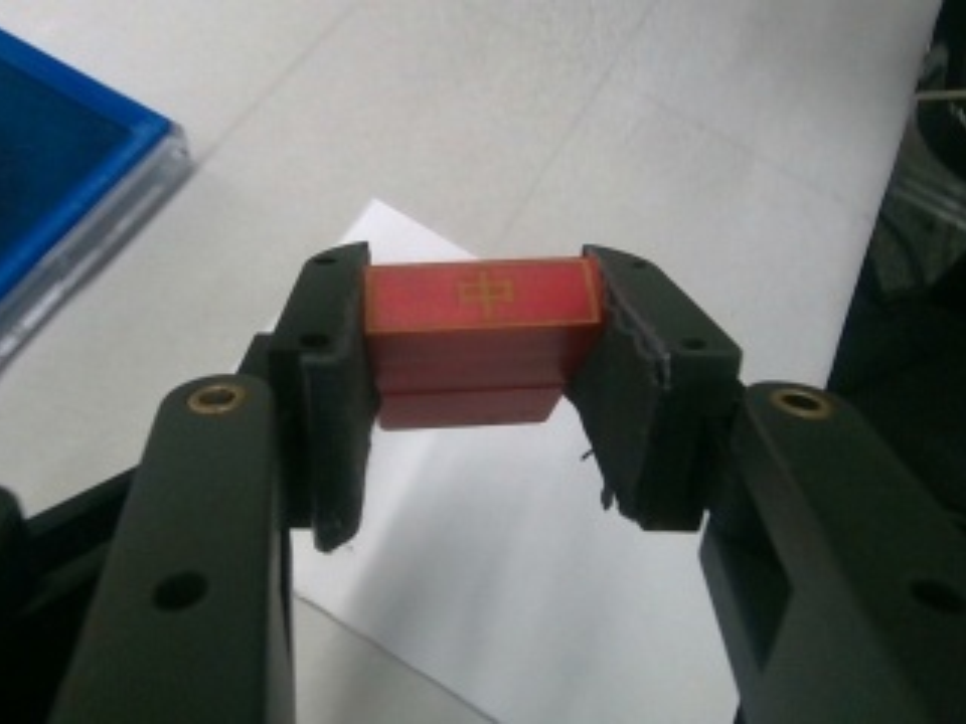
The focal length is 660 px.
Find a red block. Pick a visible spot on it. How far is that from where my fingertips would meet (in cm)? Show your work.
Where the fingertips would meet: pixel (457, 333), depth ≈ 10.8 cm
Red block: pixel (484, 327), depth ≈ 8.0 cm
Forward = object depth - fingertip depth = 8.0 - 10.8 = -2.8 cm
Right of the fingertips ≈ 0.2 cm
Down from the fingertips ≈ 0.0 cm
Total distance = sqrt(forward^2 + right^2 + down^2) = sqrt((-2.8)^2 + 0.2^2 + 0.0^2) = 2.8 cm
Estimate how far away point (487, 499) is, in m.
0.170
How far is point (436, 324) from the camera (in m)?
0.081
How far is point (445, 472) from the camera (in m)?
0.171
